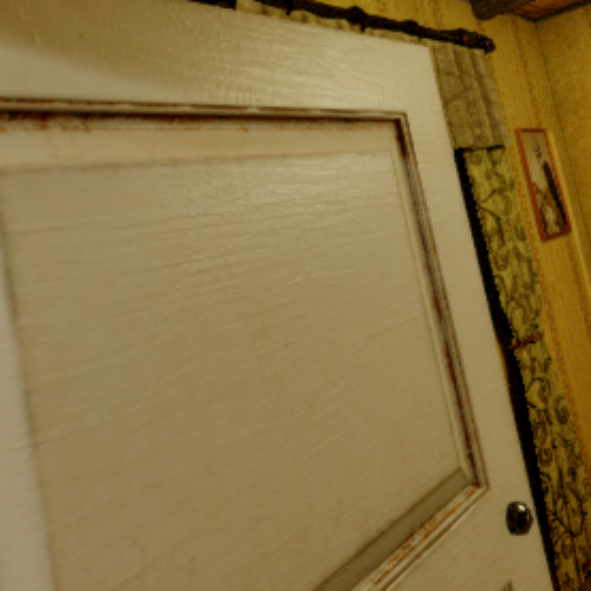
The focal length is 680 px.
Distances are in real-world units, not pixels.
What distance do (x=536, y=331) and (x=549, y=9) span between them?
210 cm

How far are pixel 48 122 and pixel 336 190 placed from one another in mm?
443

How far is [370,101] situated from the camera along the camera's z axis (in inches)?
45.1

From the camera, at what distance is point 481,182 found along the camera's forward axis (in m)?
2.95

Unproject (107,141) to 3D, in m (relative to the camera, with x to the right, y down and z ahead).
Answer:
(-0.21, -0.18, 0.79)

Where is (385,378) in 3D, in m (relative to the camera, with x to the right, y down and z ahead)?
(0.14, 0.12, 1.09)

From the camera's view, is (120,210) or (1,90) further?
(120,210)

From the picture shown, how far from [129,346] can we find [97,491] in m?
0.14

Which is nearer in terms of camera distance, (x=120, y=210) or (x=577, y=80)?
(x=120, y=210)

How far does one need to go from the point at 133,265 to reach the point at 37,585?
0.30 meters

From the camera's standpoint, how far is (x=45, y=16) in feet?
2.42

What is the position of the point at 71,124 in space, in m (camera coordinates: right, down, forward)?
(-0.25, -0.20, 0.78)

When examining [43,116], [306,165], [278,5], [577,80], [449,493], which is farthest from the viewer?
[577,80]

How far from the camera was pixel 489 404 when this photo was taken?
1304mm

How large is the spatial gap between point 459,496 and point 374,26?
186 cm

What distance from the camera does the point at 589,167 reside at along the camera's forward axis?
13.1ft

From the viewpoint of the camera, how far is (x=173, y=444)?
0.81 meters

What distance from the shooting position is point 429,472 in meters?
1.14

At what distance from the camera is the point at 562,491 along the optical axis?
307cm

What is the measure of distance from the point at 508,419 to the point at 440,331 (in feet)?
0.81

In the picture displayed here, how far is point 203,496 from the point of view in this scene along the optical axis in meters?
0.84

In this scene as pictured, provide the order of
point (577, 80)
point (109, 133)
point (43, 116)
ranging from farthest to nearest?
point (577, 80) → point (109, 133) → point (43, 116)

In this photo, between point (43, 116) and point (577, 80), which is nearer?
point (43, 116)
